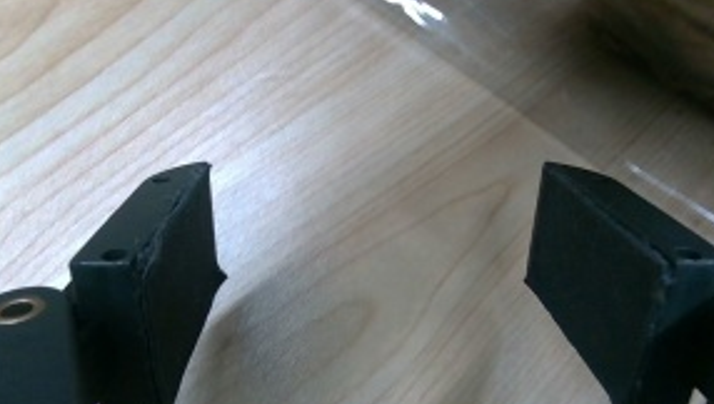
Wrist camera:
How far does the point at (595, 215) sit from the point at (185, 110) (millimeters)? Roughly is fine. Tell me briefly. 100 mm or so.
How far is the point at (610, 223) from the point at (338, 340) (millimeters)? Roughly is fine. Tell me briefly. The distance is about 56 mm.
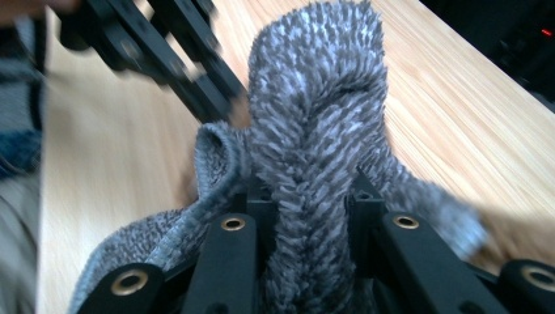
How far does the point at (327, 195) sit from the grey cloth at (313, 79) (millimeters)? Roughly is fine. Tell me briefly. 33 mm or so.
How far is the point at (453, 149) from the point at (51, 119) (millimeters)? Roughly is fine. Tell me briefly. The distance is about 391 mm.
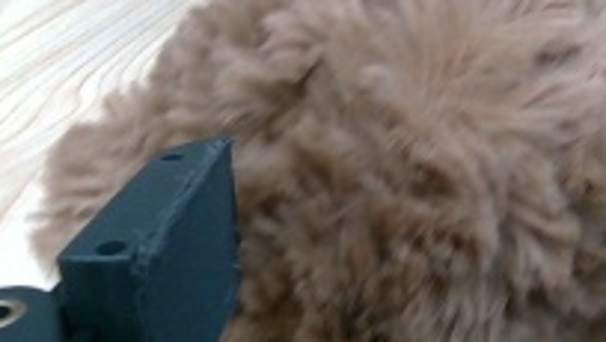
How far does the brown plush toy at (453, 191) sit from the point at (527, 233) (millimeters)? Roughly is fine. Tell me briefly. 13 mm or so.
How far is the point at (206, 171) from the point at (551, 307) (millimeters)? Roughly is fine. Tell me briefly. The distance is about 57 mm.
